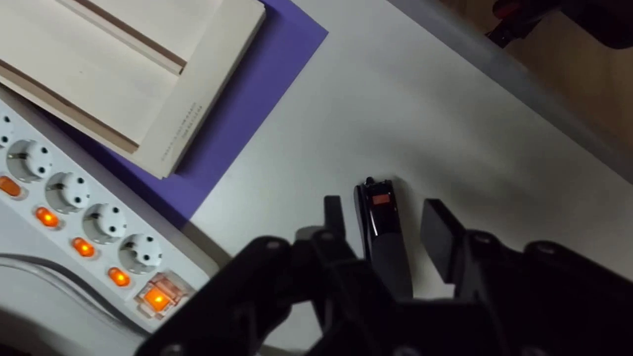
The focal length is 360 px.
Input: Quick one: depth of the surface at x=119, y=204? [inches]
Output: Looks like 13.3 inches.
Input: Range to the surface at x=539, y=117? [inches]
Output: That's 14.8 inches.
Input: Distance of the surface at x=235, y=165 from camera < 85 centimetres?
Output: yes
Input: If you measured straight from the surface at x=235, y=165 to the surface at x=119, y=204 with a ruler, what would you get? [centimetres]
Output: They're about 11.1 centimetres apart.
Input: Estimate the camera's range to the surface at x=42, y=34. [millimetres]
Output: 342 millimetres or so.
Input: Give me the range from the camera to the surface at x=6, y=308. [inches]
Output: The surface at x=6, y=308 sits about 14.6 inches away.
